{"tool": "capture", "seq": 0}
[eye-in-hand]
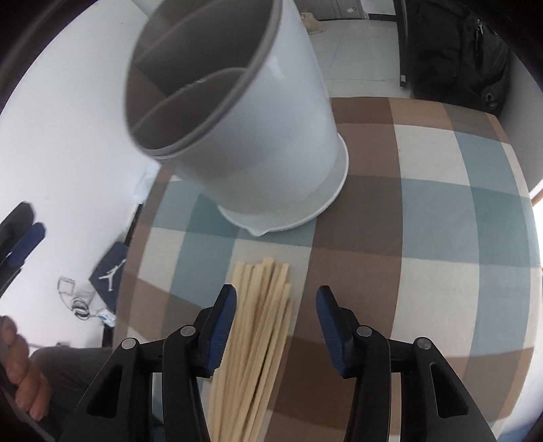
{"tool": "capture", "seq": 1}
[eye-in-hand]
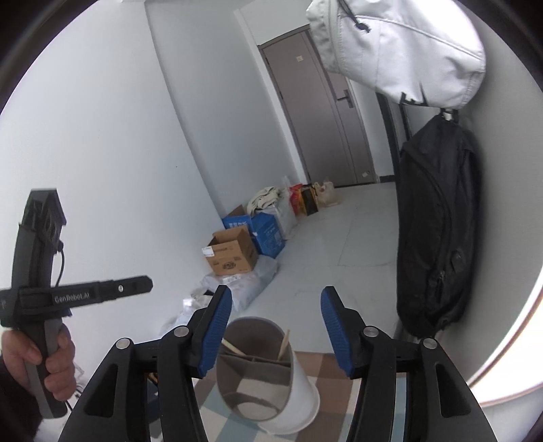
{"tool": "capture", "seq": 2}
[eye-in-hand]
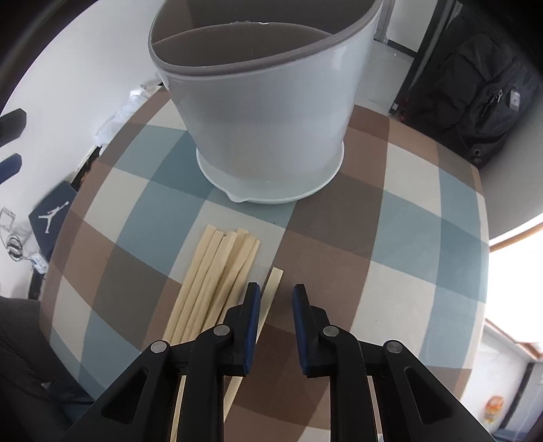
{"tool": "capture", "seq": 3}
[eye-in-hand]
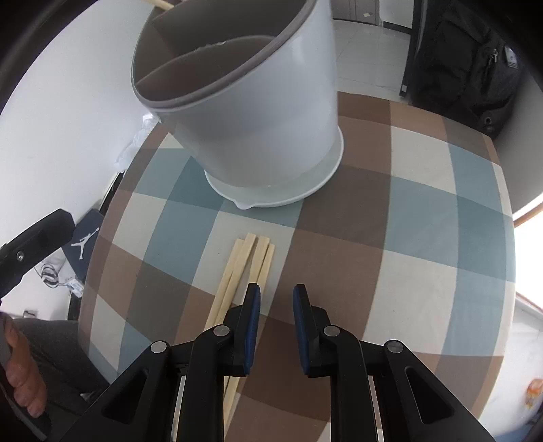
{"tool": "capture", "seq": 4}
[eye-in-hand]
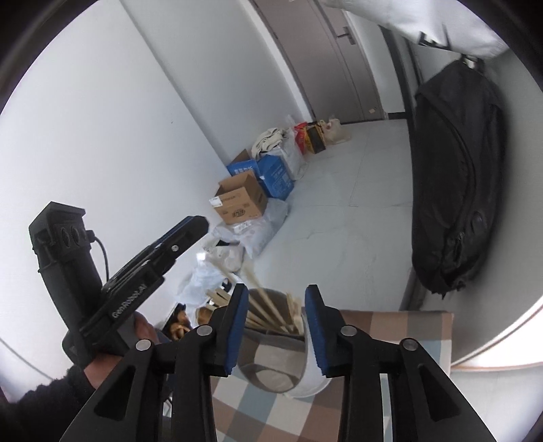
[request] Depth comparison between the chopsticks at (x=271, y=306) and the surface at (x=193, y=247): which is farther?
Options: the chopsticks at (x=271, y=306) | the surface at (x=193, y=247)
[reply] the surface at (x=193, y=247)
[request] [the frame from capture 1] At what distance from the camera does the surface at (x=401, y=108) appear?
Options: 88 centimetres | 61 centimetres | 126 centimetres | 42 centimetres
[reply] 88 centimetres
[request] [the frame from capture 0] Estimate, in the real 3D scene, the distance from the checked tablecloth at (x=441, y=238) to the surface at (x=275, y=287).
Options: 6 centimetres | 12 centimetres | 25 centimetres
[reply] 12 centimetres
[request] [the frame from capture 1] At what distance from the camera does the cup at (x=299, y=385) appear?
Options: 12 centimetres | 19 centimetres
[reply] 19 centimetres
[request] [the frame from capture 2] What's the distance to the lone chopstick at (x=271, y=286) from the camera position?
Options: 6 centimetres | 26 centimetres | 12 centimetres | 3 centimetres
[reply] 12 centimetres
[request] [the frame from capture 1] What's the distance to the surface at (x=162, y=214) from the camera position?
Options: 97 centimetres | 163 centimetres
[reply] 97 centimetres
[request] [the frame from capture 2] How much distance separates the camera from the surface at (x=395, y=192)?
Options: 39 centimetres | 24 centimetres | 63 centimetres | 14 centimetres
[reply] 14 centimetres
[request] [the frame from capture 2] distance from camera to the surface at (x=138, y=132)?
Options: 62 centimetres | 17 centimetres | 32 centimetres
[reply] 17 centimetres
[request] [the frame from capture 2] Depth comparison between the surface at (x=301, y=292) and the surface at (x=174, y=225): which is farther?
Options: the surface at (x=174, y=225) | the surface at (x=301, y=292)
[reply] the surface at (x=174, y=225)
